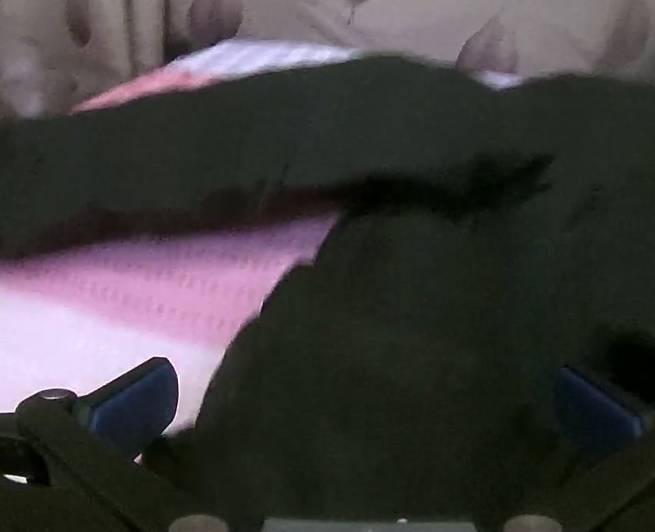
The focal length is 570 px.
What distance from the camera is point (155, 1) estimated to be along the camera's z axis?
1.735 ft

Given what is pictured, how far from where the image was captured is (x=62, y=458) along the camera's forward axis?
7.6cm

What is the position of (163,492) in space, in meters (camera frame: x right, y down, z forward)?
(-0.022, 0.030, 0.070)

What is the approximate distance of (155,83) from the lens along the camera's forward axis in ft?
1.461

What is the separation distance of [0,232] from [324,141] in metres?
0.162

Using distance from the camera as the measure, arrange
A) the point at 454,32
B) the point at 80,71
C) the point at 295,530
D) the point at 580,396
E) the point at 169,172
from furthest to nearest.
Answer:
the point at 80,71 → the point at 454,32 → the point at 169,172 → the point at 580,396 → the point at 295,530

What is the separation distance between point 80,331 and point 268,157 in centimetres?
11.5

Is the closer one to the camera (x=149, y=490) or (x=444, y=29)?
(x=149, y=490)

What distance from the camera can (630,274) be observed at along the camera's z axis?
21.9cm

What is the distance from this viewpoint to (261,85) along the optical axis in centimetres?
32.0

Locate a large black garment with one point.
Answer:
(605, 239)

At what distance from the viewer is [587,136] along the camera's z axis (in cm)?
29.9

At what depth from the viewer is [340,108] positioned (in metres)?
0.293

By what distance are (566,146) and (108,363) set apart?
249 millimetres

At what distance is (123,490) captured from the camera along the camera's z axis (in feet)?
0.230

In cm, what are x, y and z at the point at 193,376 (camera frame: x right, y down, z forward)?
(-4.8, 3.9, 19.9)

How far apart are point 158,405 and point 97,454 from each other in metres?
0.048

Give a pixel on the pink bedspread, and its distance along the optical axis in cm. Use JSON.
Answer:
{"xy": [67, 299], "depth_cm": 22.8}

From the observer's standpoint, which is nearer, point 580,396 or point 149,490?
point 149,490
